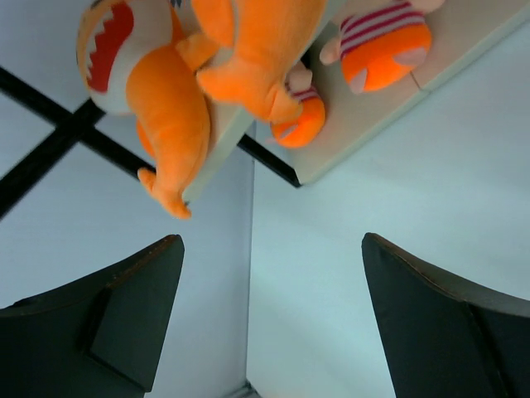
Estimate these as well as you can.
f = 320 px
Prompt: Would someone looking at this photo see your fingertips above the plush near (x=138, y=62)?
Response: no

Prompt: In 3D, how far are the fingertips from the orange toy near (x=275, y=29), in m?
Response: 0.098

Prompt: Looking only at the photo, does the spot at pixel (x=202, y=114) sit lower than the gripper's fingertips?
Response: no

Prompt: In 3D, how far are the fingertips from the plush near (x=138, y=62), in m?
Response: 0.206

